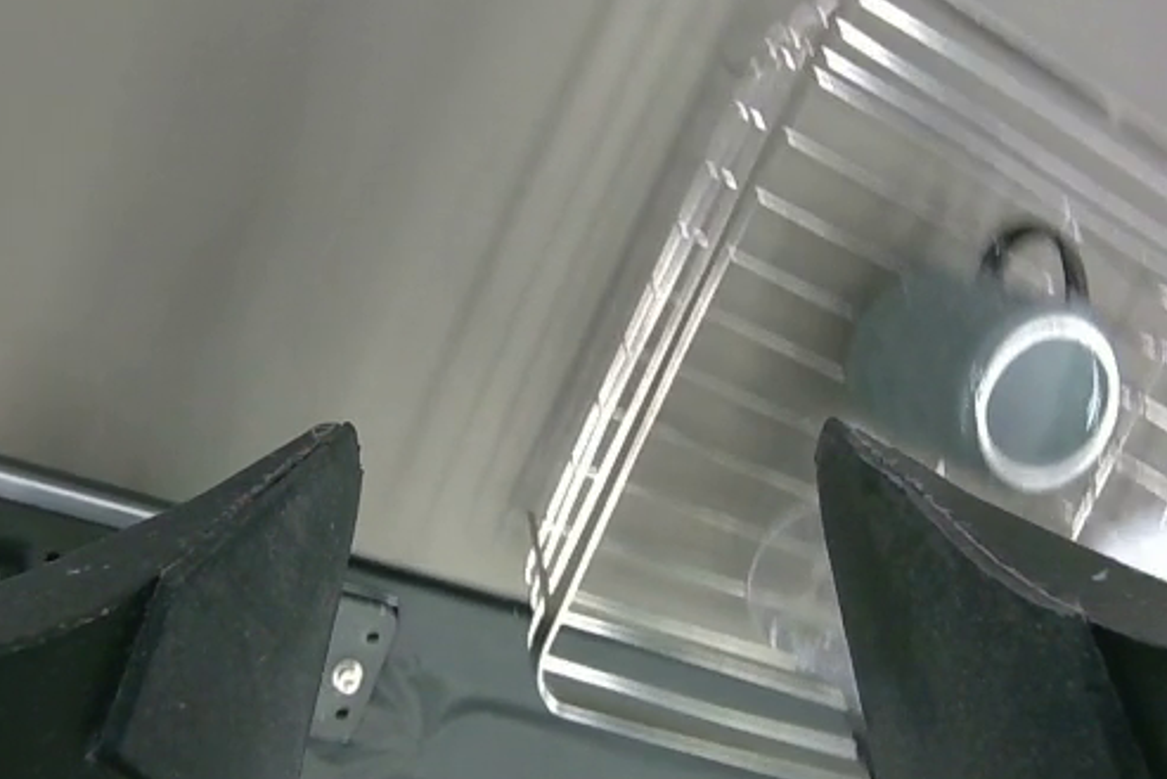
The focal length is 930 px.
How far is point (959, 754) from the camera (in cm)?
9.2
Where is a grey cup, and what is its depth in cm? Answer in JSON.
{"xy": [971, 370], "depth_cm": 37.4}
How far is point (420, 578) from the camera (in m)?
0.442
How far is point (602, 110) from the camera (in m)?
0.421
